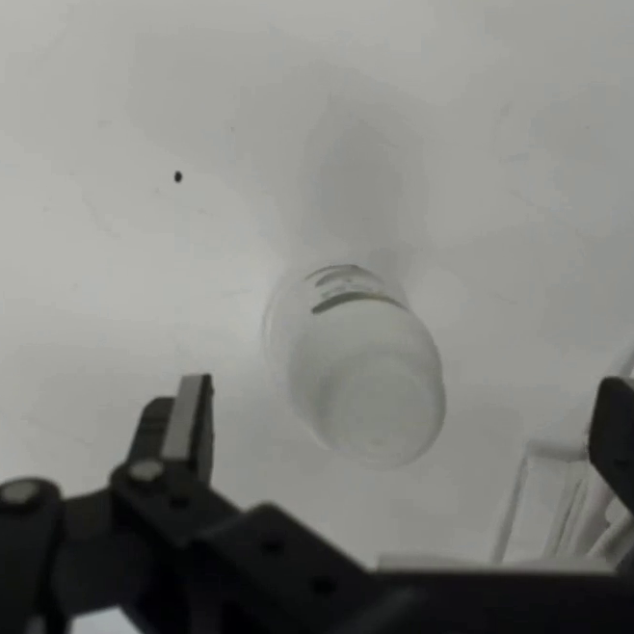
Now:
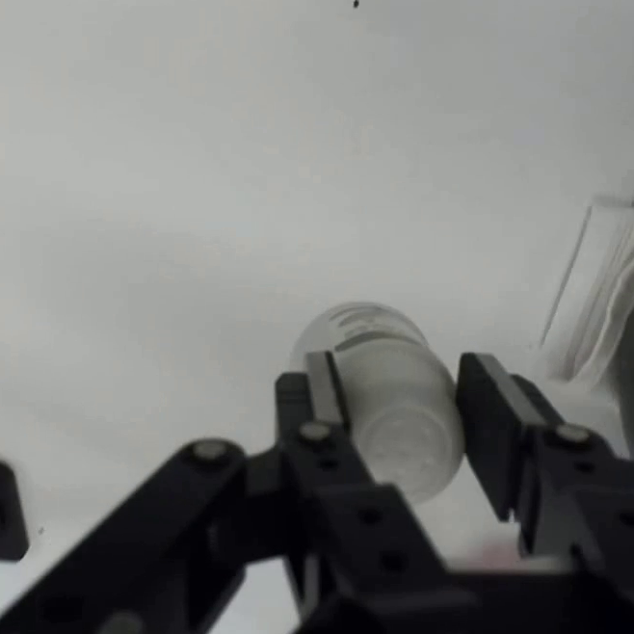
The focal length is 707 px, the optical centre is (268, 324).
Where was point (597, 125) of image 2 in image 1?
[526, 348]
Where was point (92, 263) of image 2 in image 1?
out of view
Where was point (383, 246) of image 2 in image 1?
hidden
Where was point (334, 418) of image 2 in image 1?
on the gripper
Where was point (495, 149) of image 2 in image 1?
hidden
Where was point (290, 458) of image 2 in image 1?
on the gripper
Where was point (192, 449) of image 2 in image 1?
on the gripper
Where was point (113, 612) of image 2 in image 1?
on the gripper
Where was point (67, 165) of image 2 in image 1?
out of view
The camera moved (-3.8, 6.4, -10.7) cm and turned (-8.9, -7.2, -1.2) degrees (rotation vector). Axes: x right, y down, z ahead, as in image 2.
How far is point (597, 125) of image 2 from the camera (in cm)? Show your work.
Match in image 1: (526, 348)
Lens distortion: small
Corrected for the turn = (526, 348) rotated by (8.9, 7.2, 1.2) degrees = (635, 243)
Parallax in y = 243 - 125 = 118 px
Pixels from centre = 243 - 324 = -81 px
Depth = (focal length * move down - pixels from centre * move ahead) / parallax = (707 * 6.4 - (-81) * (-10.7)) / 118 = (4524.8 - 866.7) / 118 = 3658.1 / 118 = 31.0 cm
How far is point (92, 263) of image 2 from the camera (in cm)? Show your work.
Match in image 1: out of view, so can't triangulate
Depth by eye: about 37.4 cm
